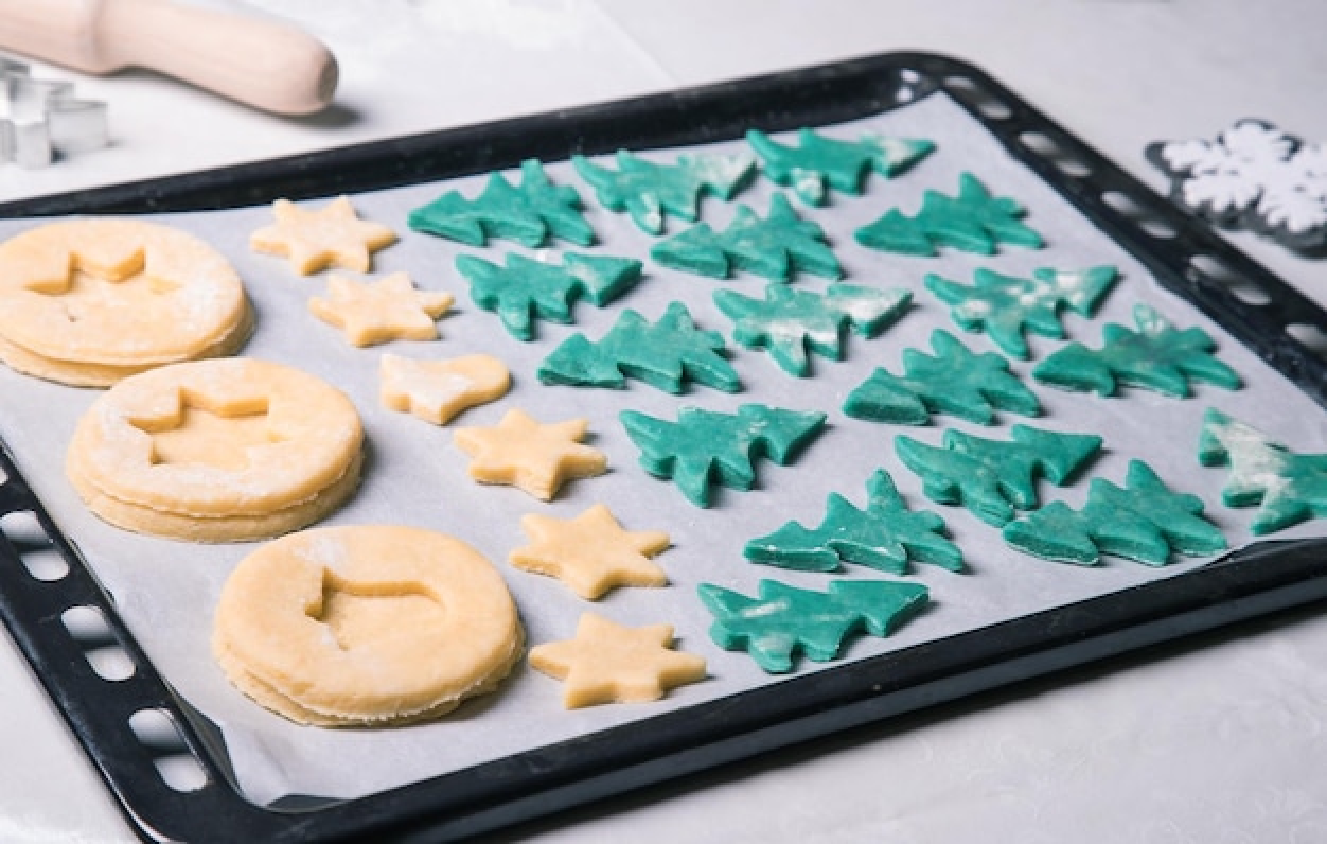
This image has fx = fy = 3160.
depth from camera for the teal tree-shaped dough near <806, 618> 0.801 meters or so.
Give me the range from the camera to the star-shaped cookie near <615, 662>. I'd say 0.779 meters.
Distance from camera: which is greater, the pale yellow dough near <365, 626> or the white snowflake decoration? Farther: the white snowflake decoration
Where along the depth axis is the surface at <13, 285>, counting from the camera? The surface at <13, 285> sits about 0.878 meters away.
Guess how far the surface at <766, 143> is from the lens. 1.028 meters from the camera.
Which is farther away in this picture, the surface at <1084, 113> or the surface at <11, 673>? It would be the surface at <1084, 113>.
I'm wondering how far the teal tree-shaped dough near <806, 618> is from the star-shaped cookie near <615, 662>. 0.054 meters
